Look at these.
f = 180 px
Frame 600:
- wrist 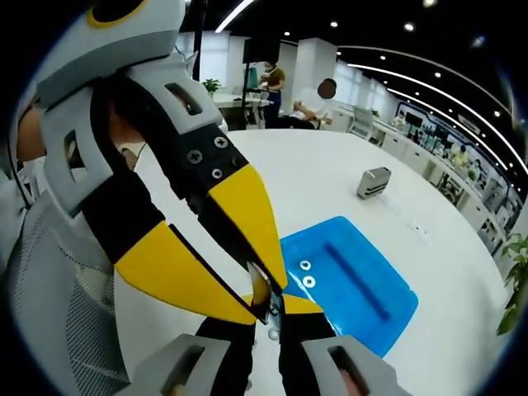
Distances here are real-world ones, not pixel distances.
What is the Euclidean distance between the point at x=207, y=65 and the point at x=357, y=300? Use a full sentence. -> The 3D distance between the point at x=207, y=65 and the point at x=357, y=300 comes to 4.169 metres.
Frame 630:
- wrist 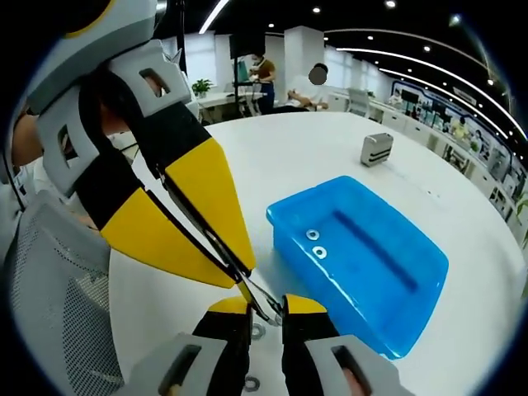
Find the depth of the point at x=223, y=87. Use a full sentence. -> From the look of it, the point at x=223, y=87 is 3.027 metres from the camera.
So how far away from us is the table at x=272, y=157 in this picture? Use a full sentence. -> The image puts the table at x=272, y=157 at a depth of 0.358 metres.
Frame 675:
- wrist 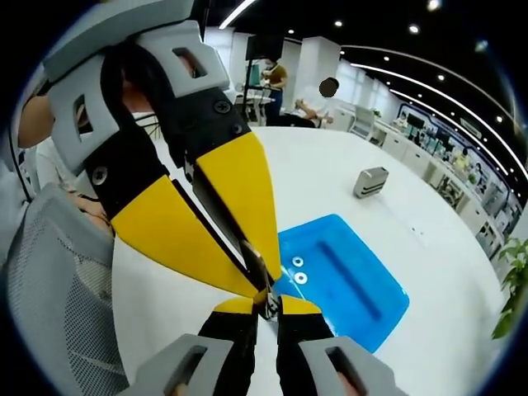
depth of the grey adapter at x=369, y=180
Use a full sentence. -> The distance between the lens and the grey adapter at x=369, y=180 is 0.344 metres.
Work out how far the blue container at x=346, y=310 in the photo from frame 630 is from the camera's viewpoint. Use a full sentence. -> Measured from the camera, the blue container at x=346, y=310 in the photo from frame 630 is 0.103 metres away.
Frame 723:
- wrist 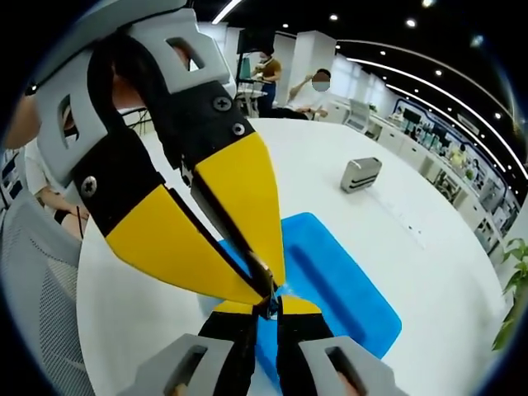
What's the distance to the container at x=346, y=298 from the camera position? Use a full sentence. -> Seen from the camera, the container at x=346, y=298 lies at a depth of 0.157 metres.
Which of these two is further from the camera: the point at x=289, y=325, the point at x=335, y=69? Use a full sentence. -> Comparing the point at x=289, y=325 with the point at x=335, y=69, the object at greater depth is the point at x=335, y=69.
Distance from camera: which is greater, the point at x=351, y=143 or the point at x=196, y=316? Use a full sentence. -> Of the two, the point at x=351, y=143 and the point at x=196, y=316, the farther is the point at x=351, y=143.
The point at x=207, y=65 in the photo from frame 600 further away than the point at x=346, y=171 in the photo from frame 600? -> Yes.
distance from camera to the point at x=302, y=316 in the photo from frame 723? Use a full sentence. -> Seen from the camera, the point at x=302, y=316 in the photo from frame 723 lies at a depth of 0.076 metres.
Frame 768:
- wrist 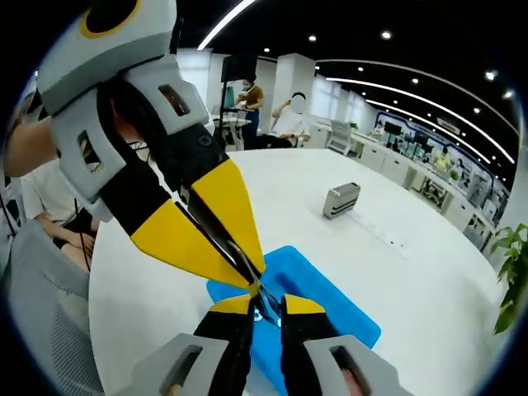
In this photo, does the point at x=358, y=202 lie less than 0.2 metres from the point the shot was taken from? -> No.
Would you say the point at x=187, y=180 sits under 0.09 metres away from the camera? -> Yes.
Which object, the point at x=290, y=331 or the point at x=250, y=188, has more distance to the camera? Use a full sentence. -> Between the point at x=250, y=188 and the point at x=290, y=331, the one that lies farther from the camera is the point at x=250, y=188.
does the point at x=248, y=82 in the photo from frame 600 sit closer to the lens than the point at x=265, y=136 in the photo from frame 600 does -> No.
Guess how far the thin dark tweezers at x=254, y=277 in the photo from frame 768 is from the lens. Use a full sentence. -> The thin dark tweezers at x=254, y=277 in the photo from frame 768 sits 0.073 metres from the camera.
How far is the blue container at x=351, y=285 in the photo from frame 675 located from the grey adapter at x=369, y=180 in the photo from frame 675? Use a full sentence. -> The blue container at x=351, y=285 in the photo from frame 675 and the grey adapter at x=369, y=180 in the photo from frame 675 sit about 0.246 metres from each other.
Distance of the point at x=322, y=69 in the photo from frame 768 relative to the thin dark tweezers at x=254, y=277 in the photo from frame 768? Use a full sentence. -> Taking depth into account, the thin dark tweezers at x=254, y=277 in the photo from frame 768 and the point at x=322, y=69 in the photo from frame 768 are 5.208 metres apart.
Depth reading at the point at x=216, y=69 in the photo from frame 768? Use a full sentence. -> The point at x=216, y=69 in the photo from frame 768 lies at roughly 2.952 metres from the camera.
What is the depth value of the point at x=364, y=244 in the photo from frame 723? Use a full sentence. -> From where the picture was taken, the point at x=364, y=244 in the photo from frame 723 is about 0.244 metres away.
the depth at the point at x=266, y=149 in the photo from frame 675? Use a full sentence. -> The estimated depth of the point at x=266, y=149 in the photo from frame 675 from the camera is 0.514 metres.
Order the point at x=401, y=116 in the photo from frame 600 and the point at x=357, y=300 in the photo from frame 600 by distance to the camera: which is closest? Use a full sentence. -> Checking the point at x=401, y=116 in the photo from frame 600 against the point at x=357, y=300 in the photo from frame 600, the one with less depth is the point at x=357, y=300 in the photo from frame 600.
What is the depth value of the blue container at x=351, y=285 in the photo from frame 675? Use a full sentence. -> Measured from the camera, the blue container at x=351, y=285 in the photo from frame 675 is 0.208 metres away.
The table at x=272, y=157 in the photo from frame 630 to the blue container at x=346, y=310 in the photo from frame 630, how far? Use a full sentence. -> The distance separating the table at x=272, y=157 in the photo from frame 630 and the blue container at x=346, y=310 in the photo from frame 630 is roughly 0.316 metres.
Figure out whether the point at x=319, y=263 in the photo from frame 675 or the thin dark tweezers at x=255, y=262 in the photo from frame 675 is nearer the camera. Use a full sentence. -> Comparing the thin dark tweezers at x=255, y=262 in the photo from frame 675 with the point at x=319, y=263 in the photo from frame 675, the nearer to the camera is the thin dark tweezers at x=255, y=262 in the photo from frame 675.
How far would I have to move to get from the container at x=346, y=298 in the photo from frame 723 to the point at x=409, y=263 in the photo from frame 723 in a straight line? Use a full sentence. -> A straight line from the container at x=346, y=298 in the photo from frame 723 to the point at x=409, y=263 in the photo from frame 723 would be 0.177 metres long.
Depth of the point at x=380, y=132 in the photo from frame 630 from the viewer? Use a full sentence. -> The point at x=380, y=132 in the photo from frame 630 sits 0.598 metres from the camera.
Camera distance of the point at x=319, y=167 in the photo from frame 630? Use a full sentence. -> From the look of it, the point at x=319, y=167 in the photo from frame 630 is 0.327 metres from the camera.
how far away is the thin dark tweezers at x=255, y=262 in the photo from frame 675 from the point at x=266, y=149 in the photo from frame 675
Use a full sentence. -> The point at x=266, y=149 in the photo from frame 675 and the thin dark tweezers at x=255, y=262 in the photo from frame 675 sit about 0.500 metres from each other.
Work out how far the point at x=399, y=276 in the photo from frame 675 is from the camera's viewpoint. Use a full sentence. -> The camera is separated from the point at x=399, y=276 in the photo from frame 675 by 0.224 metres.
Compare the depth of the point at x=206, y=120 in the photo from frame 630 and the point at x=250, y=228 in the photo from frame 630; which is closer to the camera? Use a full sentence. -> In the comparison between the point at x=206, y=120 in the photo from frame 630 and the point at x=250, y=228 in the photo from frame 630, the closer to the camera is the point at x=250, y=228 in the photo from frame 630.
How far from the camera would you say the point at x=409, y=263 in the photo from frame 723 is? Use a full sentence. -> The point at x=409, y=263 in the photo from frame 723 sits 0.220 metres from the camera.
